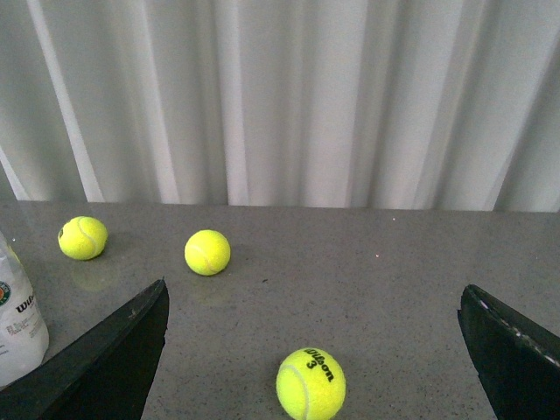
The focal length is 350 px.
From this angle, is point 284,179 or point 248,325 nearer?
point 248,325

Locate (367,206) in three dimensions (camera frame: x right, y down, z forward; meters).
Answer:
(0.186, -0.016, 0.750)

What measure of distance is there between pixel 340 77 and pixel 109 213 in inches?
19.57

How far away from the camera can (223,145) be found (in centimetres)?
66.5

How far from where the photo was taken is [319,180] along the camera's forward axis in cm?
69.6

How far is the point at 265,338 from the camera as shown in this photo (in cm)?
42.7

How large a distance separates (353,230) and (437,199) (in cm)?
23.5

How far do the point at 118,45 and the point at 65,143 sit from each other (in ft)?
0.763

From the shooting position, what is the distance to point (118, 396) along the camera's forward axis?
76mm

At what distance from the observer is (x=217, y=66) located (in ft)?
1.923

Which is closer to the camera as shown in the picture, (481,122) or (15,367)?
(15,367)

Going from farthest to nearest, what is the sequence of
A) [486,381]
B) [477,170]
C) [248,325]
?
[477,170] → [248,325] → [486,381]

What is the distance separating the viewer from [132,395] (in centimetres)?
8.2

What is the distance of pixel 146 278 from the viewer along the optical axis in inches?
20.37

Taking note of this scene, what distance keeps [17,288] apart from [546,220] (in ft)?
2.818

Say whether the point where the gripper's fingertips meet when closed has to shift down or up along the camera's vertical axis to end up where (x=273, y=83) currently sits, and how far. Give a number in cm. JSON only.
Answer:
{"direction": "up", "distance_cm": 24.8}

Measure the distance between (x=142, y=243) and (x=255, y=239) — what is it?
0.194 meters

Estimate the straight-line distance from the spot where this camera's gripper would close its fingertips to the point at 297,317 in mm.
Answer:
374

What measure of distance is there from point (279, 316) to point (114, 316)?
0.394m

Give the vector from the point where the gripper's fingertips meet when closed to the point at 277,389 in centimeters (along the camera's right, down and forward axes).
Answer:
(-1.0, 14.5, 23.1)

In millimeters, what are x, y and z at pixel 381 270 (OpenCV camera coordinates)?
(158, 88, 542)

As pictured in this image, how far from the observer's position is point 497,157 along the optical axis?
2.165 feet

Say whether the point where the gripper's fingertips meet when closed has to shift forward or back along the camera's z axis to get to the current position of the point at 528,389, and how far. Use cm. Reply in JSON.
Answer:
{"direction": "back", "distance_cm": 2.6}

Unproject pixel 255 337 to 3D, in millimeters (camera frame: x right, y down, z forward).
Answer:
(-31, 152, 428)

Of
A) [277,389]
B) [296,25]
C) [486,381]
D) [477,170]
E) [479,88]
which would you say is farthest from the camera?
[477,170]

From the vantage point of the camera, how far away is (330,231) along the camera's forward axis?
63.5cm
